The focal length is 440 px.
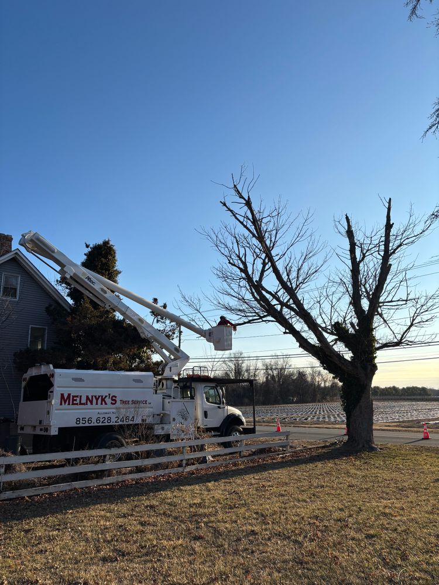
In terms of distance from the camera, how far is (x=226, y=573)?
183 inches

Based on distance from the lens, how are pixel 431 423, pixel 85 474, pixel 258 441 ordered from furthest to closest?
pixel 431 423
pixel 258 441
pixel 85 474

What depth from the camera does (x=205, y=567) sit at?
4.78 m

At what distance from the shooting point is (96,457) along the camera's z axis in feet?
34.4

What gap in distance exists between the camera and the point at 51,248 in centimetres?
1341

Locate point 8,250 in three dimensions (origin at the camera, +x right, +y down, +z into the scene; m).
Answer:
(-9.51, -1.89, 19.91)

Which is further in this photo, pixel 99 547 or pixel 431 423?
pixel 431 423

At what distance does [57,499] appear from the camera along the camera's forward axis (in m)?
8.16

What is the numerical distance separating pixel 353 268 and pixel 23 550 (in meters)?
13.1

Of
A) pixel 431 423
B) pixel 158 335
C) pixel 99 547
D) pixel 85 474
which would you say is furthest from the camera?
pixel 431 423

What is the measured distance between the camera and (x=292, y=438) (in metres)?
20.1

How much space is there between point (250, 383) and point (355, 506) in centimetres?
940

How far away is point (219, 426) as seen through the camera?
14625 millimetres

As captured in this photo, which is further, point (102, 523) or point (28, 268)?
point (28, 268)

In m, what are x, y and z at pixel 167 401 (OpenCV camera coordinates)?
(-1.50, 3.10, 12.61)

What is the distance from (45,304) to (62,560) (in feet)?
53.6

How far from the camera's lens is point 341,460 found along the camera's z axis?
1254cm

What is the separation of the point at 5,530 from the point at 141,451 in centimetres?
483

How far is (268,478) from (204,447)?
12.2 feet

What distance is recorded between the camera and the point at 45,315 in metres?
20.0

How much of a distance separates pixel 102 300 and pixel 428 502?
1072cm

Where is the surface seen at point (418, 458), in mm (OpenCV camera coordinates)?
(5710, 4771, 12656)

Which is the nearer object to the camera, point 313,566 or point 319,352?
point 313,566
